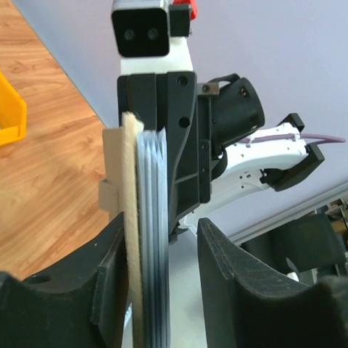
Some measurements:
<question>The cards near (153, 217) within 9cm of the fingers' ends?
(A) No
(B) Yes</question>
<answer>(B) Yes</answer>
